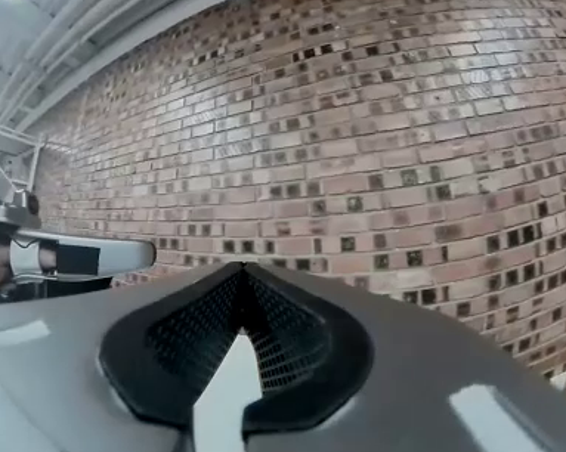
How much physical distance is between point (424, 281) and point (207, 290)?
73.8 centimetres

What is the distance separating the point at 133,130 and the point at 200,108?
1.559ft

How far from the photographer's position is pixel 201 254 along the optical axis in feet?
2.786

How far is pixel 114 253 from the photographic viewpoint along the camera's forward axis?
5.55 inches

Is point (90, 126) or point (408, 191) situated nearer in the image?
point (408, 191)

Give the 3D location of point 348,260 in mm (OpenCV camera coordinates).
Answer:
(199, 110, 709)

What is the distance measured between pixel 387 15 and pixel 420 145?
57.1cm

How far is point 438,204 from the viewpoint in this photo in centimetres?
63.2

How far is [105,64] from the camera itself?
111.1cm

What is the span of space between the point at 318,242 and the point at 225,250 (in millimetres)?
335

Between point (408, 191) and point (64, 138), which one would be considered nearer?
point (408, 191)

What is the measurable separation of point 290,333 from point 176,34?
155.8 centimetres

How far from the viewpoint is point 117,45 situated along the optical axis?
3.542 ft

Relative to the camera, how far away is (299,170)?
741mm

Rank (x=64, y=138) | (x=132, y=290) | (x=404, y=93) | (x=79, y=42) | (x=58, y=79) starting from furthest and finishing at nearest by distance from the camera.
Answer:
(x=58, y=79) → (x=64, y=138) → (x=79, y=42) → (x=404, y=93) → (x=132, y=290)

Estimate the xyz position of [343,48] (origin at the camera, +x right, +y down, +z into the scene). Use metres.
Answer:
(0.264, -0.657, 0.674)

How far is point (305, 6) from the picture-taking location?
698 millimetres

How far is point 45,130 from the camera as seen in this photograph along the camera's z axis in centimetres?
144.8

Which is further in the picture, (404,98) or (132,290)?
(404,98)

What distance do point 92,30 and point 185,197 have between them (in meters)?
1.625

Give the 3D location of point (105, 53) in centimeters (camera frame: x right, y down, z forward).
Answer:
(-149.5, -136.8, 112.3)

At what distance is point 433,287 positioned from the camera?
643 mm

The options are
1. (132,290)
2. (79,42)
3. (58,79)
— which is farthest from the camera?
(58,79)
